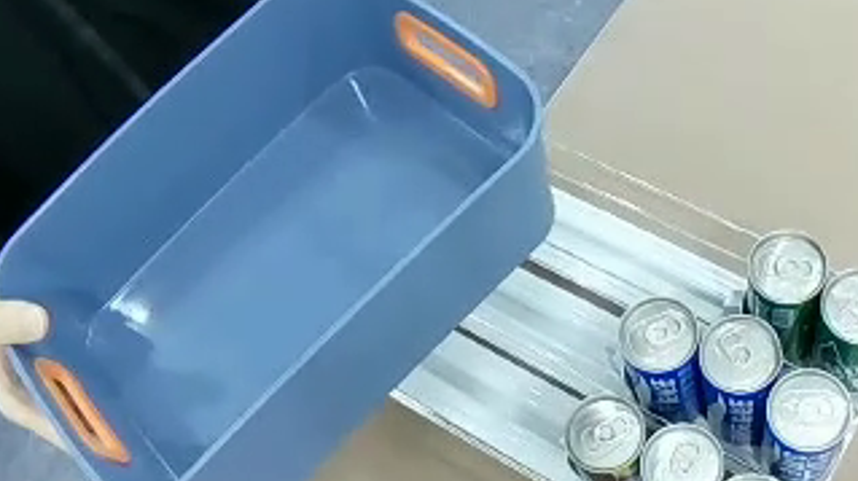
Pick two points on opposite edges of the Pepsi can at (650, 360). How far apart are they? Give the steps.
True size ≈ 4.3 cm
Opposite edges: (625, 361), (695, 359)
Size in pixels = √((695 − 625)² + (361 − 359)²) = 70 px
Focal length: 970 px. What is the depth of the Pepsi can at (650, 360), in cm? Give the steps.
Distance = focal length × true size / size in pixels = 970 × 4.3 / 70 = 59.6 cm
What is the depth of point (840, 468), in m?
0.685
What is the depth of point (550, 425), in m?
0.733
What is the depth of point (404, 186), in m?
0.592
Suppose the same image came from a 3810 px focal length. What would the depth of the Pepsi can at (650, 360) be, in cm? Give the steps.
Distance = focal length × true size / size in pixels = 3810 × 4.3 / 70 = 234.0 cm
